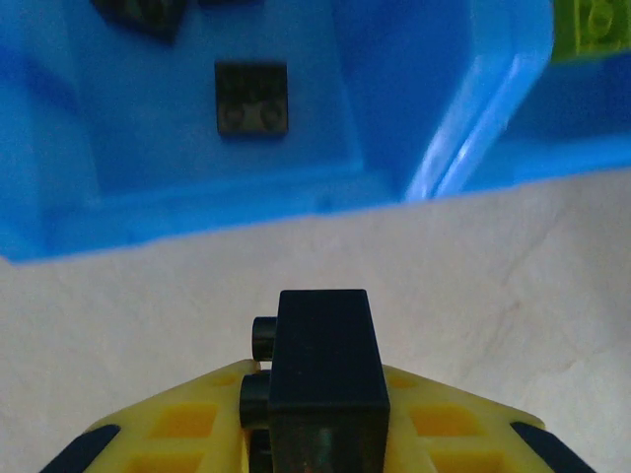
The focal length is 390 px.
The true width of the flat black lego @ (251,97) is 31 millimetres.
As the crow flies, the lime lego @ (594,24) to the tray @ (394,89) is 137 millimetres.
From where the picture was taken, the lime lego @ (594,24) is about 192 millimetres away.
